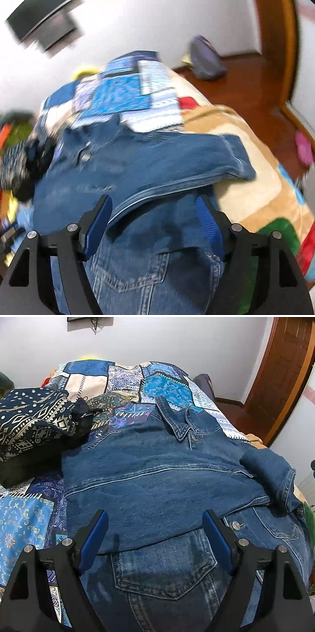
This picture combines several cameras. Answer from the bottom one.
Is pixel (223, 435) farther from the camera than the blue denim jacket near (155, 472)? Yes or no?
yes

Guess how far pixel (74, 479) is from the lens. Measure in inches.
8.6 in, roughly.

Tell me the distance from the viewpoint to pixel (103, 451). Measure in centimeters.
Close to 25.8 cm.

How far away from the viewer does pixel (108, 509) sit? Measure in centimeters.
18.3 cm, roughly.

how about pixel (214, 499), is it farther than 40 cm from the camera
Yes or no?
no

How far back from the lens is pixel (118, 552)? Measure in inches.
I'd estimate 5.8 in.

